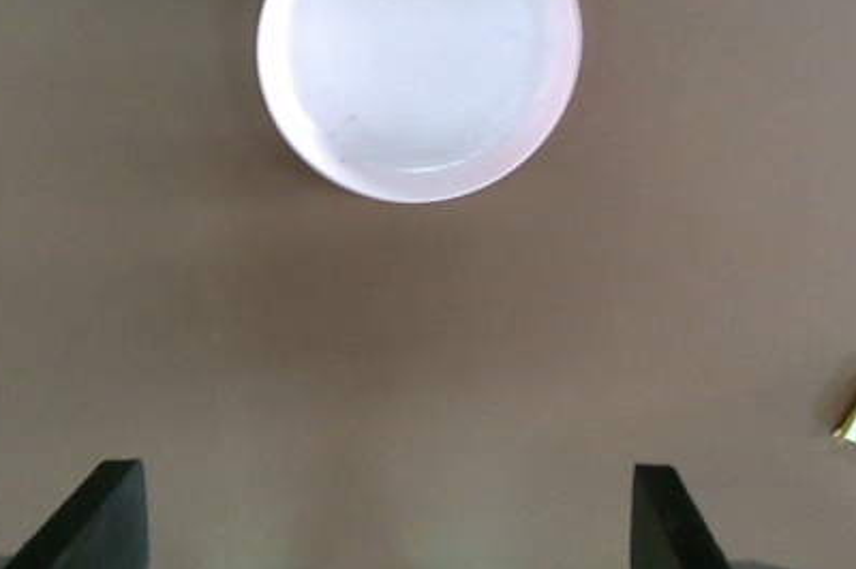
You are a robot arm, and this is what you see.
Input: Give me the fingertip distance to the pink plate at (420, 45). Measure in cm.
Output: About 35.4cm.
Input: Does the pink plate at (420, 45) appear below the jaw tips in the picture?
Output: No.
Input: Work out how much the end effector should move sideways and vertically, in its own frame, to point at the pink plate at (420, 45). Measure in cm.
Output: 0.5cm to the left; 10.2cm up.
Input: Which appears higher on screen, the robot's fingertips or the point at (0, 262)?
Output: The point at (0, 262).
